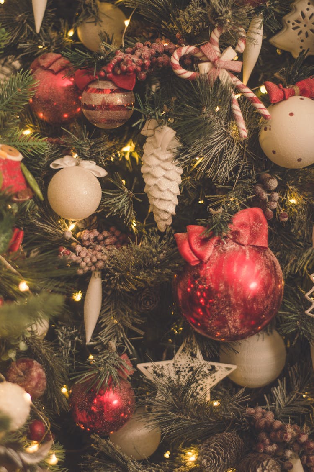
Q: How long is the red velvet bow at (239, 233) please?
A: roughly 8.6 centimeters
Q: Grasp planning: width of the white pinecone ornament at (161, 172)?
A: roughly 3.9 centimeters
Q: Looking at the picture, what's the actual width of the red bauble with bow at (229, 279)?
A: roughly 10.0 centimeters
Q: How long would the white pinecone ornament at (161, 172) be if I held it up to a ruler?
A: roughly 10.6 centimeters
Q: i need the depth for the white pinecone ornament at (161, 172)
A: roughly 60.8 centimeters
